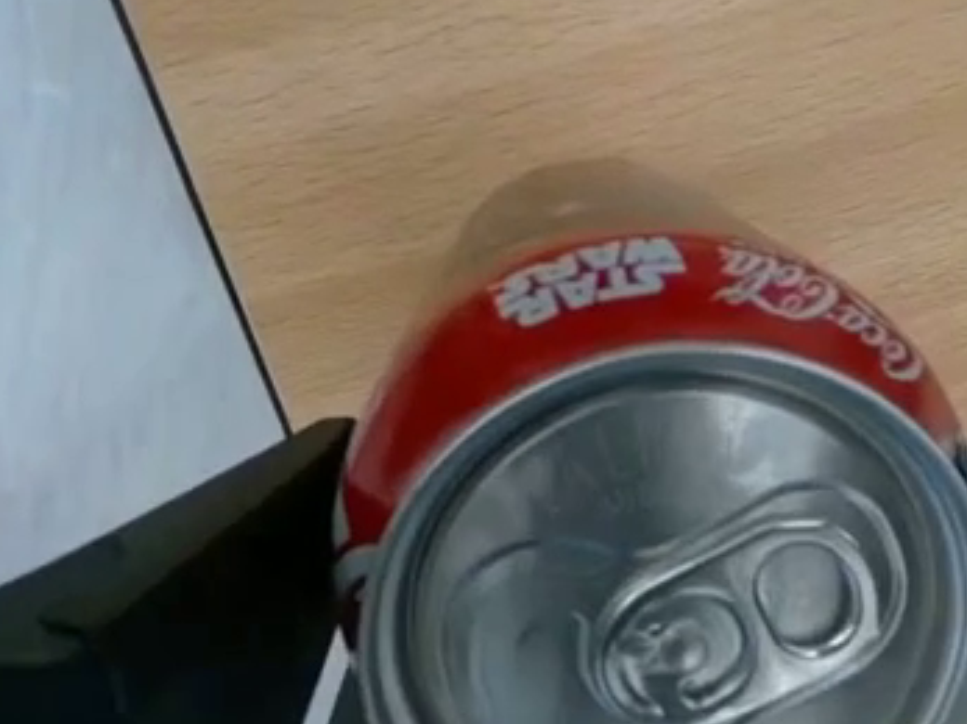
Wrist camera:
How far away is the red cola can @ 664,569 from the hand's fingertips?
Approximately 2.7 centimeters
